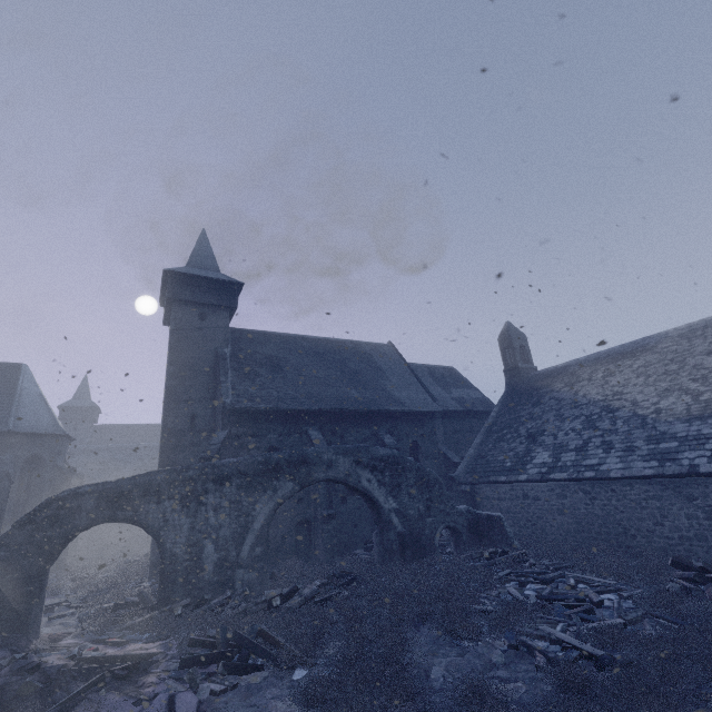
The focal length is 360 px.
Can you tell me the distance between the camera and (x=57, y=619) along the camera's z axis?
11672 mm

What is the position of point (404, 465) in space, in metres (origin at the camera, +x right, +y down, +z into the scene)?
(2.06, 4.67, 15.18)

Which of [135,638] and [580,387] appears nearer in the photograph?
[135,638]

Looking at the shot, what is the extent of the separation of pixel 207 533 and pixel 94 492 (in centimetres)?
359

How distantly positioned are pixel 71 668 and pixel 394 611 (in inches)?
266

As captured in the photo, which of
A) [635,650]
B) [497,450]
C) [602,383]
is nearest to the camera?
[635,650]

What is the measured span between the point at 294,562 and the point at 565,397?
15821 millimetres

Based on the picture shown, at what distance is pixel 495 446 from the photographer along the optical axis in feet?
65.7

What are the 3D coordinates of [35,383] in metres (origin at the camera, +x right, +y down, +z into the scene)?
(-20.24, 1.72, 22.45)

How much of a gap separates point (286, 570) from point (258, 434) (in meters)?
6.00

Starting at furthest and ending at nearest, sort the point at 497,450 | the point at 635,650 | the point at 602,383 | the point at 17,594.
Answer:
1. the point at 497,450
2. the point at 602,383
3. the point at 17,594
4. the point at 635,650

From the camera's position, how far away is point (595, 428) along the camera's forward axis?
51.5ft

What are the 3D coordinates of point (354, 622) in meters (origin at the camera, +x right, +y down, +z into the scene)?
(-0.04, 6.62, 8.84)

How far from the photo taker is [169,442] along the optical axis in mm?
17453

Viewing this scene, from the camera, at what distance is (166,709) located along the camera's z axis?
5.90 meters

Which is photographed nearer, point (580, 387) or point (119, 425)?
point (580, 387)

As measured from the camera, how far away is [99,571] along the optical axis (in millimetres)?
19109

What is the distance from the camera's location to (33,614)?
31.1 feet

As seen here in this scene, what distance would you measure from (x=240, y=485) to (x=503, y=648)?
29.0ft

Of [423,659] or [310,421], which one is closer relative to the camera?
[423,659]

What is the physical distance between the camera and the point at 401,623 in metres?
8.56

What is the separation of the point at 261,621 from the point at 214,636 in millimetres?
1368

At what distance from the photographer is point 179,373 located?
18766 mm
